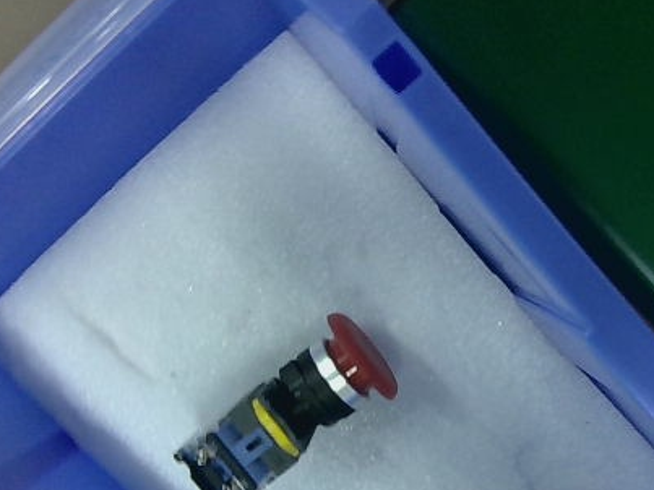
- length of the red cap: 3.6 cm.
